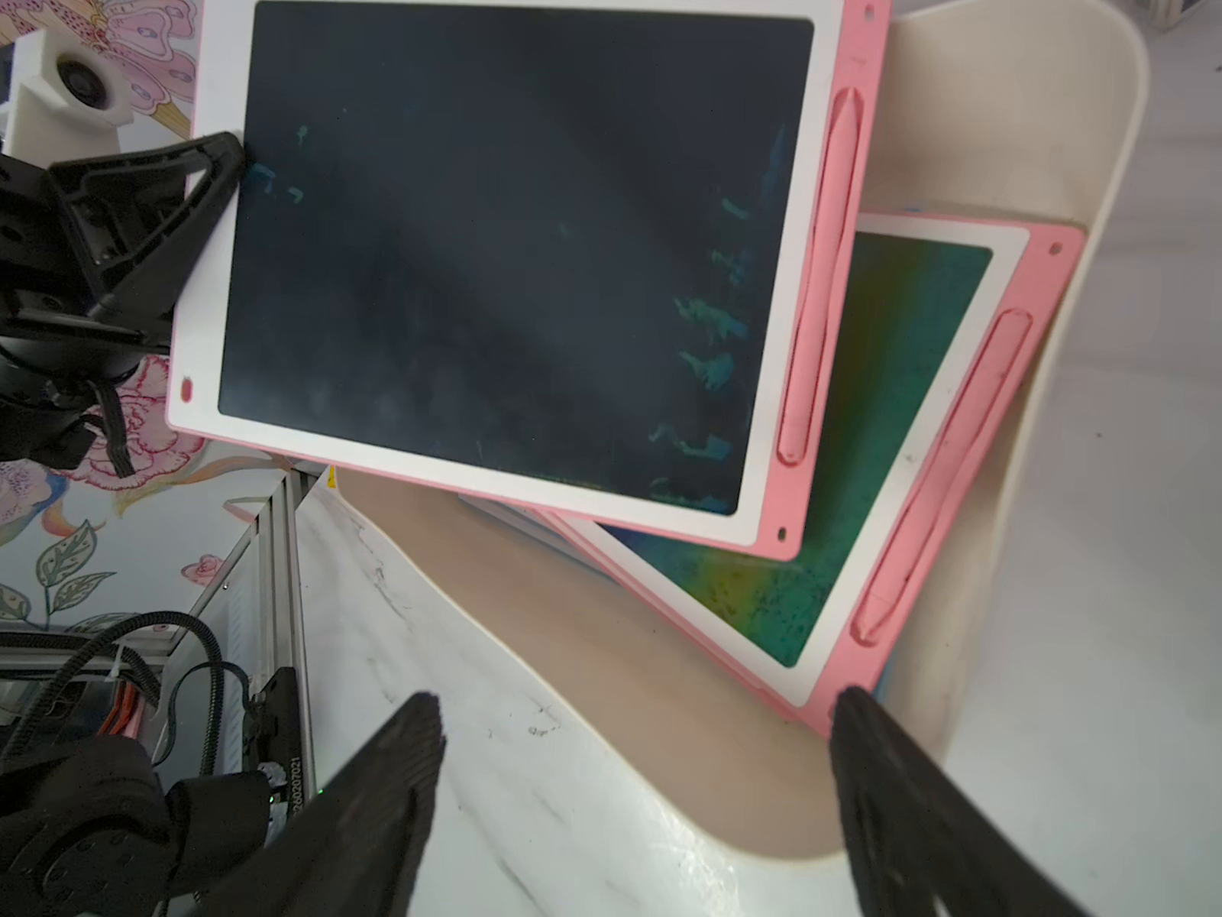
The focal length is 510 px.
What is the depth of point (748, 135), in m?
0.171
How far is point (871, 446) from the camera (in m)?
0.191
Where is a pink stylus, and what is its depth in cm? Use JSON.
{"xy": [833, 199], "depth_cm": 16.7}
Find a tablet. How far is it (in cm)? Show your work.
Location: (518, 281)
Opposite edges: (244, 180), (843, 280)
Size in pixels = √((843 - 244)² + (280 - 180)²) = 607 px
True size ≈ 23.8 cm
Distance = focal length × true size / size in pixels = 510 × 23.8 / 607 = 20.0 cm
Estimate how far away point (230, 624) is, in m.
0.533
